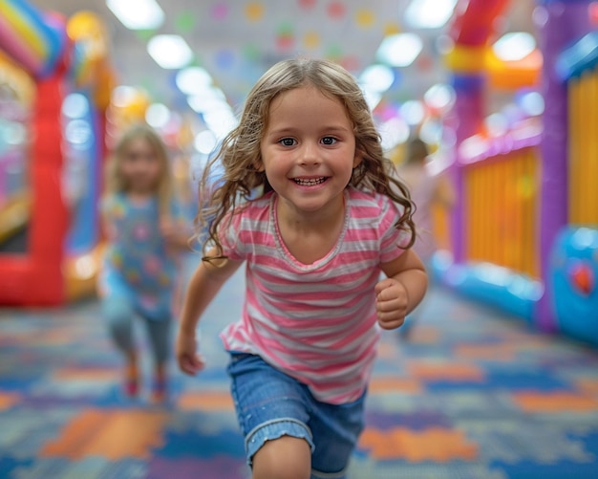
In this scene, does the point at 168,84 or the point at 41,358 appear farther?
the point at 168,84

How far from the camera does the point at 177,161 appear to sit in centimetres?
1258

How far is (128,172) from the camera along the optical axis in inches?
95.1

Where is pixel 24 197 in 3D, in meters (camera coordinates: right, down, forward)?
(-3.23, -0.49, 7.07)

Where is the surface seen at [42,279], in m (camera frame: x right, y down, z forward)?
(-2.02, 0.32, 4.73)

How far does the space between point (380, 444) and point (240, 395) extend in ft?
2.90

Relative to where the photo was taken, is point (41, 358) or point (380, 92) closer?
point (41, 358)

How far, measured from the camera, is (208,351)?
3.33 metres

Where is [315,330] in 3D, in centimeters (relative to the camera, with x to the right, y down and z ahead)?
(3, 18, 122)

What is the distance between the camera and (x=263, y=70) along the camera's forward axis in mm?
11633

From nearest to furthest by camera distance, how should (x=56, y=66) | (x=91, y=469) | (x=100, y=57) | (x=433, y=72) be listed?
(x=91, y=469)
(x=56, y=66)
(x=100, y=57)
(x=433, y=72)

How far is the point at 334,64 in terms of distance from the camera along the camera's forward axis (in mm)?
1169

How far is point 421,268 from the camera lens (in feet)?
4.04

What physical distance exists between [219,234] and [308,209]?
232 mm

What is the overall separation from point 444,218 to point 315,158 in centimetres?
616

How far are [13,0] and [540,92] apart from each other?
3.52 meters

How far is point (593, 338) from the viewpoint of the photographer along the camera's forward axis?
10.5 ft

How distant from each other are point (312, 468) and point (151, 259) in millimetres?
1299

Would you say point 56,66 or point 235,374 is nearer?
point 235,374

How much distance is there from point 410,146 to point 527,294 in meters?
1.33

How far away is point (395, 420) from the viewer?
2.17 m

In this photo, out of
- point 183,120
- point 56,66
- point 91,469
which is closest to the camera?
point 91,469

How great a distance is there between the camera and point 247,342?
1.28 m
